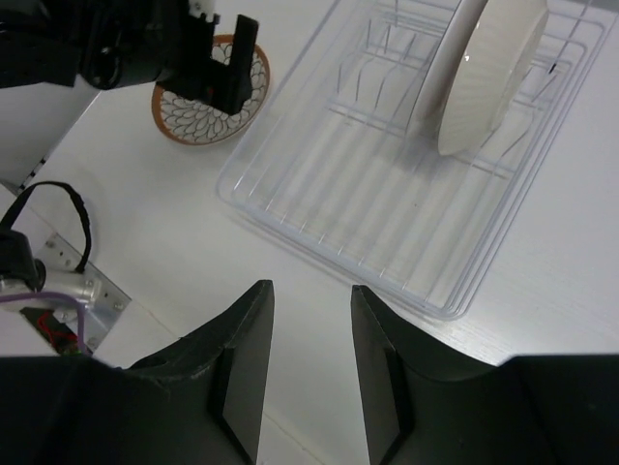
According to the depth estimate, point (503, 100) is 372 mm from the camera.
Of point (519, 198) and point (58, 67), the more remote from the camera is point (519, 198).
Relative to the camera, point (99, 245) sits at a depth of 594 mm.
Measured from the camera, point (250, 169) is 569 mm away.
